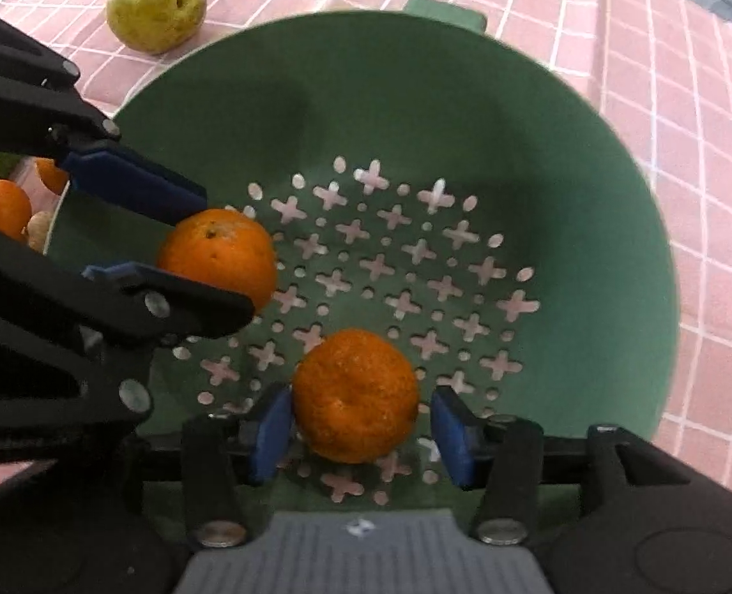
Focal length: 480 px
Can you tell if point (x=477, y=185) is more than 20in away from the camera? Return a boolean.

false

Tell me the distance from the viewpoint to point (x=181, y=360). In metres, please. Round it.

about 0.19m

